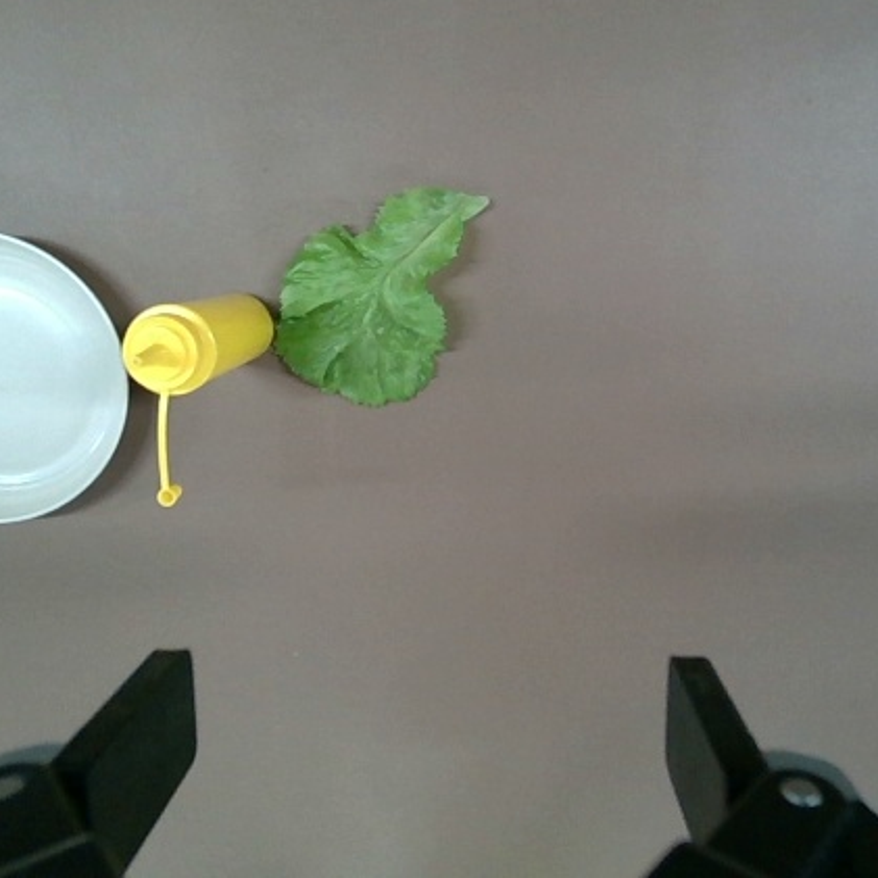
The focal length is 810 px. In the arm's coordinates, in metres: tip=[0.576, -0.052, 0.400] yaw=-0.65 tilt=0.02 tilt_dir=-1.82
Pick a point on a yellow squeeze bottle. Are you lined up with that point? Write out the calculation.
Yellow squeeze bottle: pixel (186, 345)
Going straight down, the gripper lands at: (466, 392)
Error right in the image ≈ -0.138 m
Error up in the image ≈ 0.047 m
Image right, in the arm's axes = (cos(yaw), sin(yaw)) = (cos(-0.65), sin(-0.65)) = (0.796, -0.605)
Image up, in the arm's axes = (-sin(yaw), cos(yaw)) = (0.605, 0.796)
Move = error right × image right + error up × image up = -0.138 × (0.796, -0.605) + 0.047 × (0.605, 0.796) = (-0.081, 0.121) m
New position = tip + move = (0.576, -0.052) + (-0.081, 0.121) = (0.495, 0.069) m
Length of the move = √((-0.081)² + 0.121²) = 0.146 m
Lined up (within 0.02 m)? 0.146 ≥ 0.02, so no
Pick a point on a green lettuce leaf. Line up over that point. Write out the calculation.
Green lettuce leaf: pixel (363, 326)
Going straight down, the gripper lands at: (466, 392)
Error right in the image ≈ -0.068 m
Error up in the image ≈ 0.048 m
Image right, in the arm's axes = (cos(yaw), sin(yaw)) = (cos(-0.65), sin(-0.65)) = (0.796, -0.605)
Image up, in the arm's axes = (-sin(yaw), cos(yaw)) = (0.605, 0.796)
Move = error right × image right + error up × image up = -0.068 × (0.796, -0.605) + 0.048 × (0.605, 0.796) = (-0.025, 0.079) m
New position = tip + move = (0.576, -0.052) + (-0.025, 0.079) = (0.551, 0.027) m
Length of the move = √((-0.025)² + 0.079²) = 0.083 m
Lined up before the move (within 0.02 m)? 0.083 ≥ 0.02, so no
